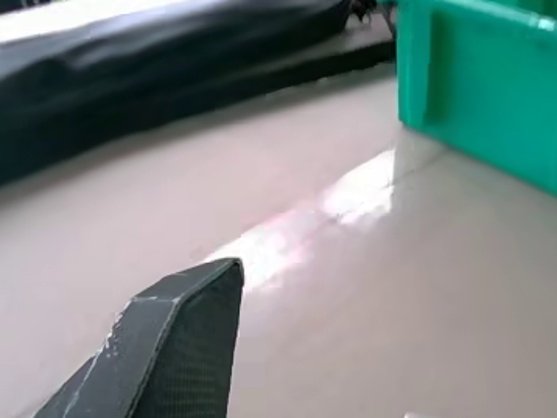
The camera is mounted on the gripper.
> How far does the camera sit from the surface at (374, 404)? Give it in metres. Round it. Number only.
0.19
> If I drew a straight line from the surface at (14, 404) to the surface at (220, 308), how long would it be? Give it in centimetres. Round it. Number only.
14
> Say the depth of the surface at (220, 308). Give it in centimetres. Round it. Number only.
9
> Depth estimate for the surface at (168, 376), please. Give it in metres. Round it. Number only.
0.07
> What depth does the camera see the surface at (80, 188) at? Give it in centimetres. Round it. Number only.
32
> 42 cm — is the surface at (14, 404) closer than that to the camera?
yep
